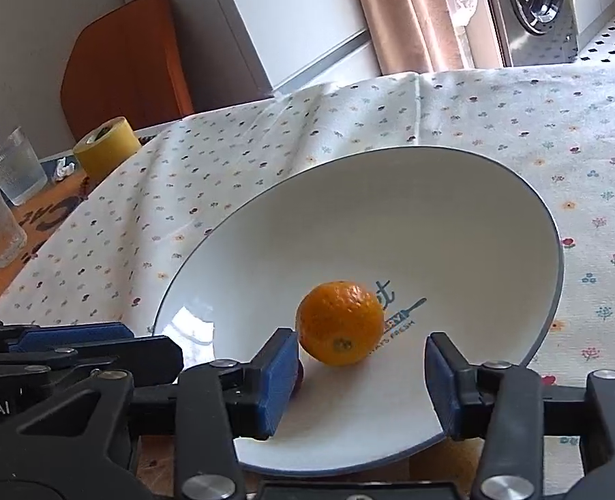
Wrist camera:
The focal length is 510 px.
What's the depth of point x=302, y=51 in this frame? 109 cm from the camera.
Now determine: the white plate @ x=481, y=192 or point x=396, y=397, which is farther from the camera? It's the white plate @ x=481, y=192.
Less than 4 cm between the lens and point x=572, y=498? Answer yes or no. no
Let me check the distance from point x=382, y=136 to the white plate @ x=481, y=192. Around 17 cm.
